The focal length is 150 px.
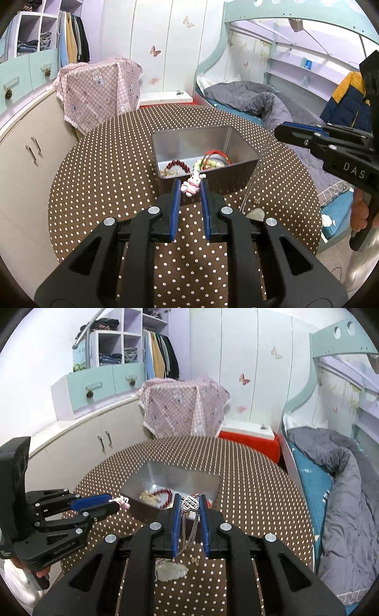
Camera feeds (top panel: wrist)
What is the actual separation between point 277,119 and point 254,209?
833mm

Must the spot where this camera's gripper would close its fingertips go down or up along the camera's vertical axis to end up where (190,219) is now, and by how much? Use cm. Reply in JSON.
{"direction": "down", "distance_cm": 6.1}

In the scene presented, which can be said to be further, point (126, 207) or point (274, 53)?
point (274, 53)

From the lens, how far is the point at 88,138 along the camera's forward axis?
29.2 cm

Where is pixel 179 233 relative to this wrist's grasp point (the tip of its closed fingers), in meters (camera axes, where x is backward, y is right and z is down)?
(-0.030, -0.014, 0.073)

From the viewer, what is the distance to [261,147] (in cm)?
32.6

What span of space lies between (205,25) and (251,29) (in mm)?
632

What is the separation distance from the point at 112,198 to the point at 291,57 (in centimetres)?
218.8

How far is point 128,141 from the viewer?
0.30 metres

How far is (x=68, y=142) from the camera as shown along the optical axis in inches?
30.34

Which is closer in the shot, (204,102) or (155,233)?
(155,233)

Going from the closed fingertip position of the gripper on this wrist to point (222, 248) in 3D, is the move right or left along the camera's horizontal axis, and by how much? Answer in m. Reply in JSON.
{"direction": "right", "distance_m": 0.040}

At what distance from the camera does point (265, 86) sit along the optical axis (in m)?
1.49

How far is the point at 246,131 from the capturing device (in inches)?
15.11

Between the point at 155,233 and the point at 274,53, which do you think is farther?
the point at 274,53

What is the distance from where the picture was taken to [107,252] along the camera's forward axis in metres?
0.04

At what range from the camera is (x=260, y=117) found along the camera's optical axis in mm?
1168

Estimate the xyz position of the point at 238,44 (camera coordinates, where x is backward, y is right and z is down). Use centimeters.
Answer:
(-145.2, 61.0, -129.3)

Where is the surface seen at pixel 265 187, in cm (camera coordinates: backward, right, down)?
(-22.9, 13.5, 7.3)

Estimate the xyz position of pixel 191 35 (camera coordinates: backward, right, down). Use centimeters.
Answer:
(-127.6, 1.5, -122.8)

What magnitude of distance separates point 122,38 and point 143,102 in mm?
774

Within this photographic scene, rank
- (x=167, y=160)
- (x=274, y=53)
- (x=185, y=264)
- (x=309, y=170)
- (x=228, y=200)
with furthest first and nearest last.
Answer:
(x=274, y=53) → (x=309, y=170) → (x=167, y=160) → (x=228, y=200) → (x=185, y=264)

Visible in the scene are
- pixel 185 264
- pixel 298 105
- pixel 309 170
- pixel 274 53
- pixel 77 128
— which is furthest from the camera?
pixel 274 53

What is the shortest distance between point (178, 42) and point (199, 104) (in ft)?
2.50

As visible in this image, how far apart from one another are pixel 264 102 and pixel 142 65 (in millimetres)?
1267

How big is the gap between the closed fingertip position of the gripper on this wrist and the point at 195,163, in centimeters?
12.6

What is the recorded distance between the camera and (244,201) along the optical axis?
0.670 ft
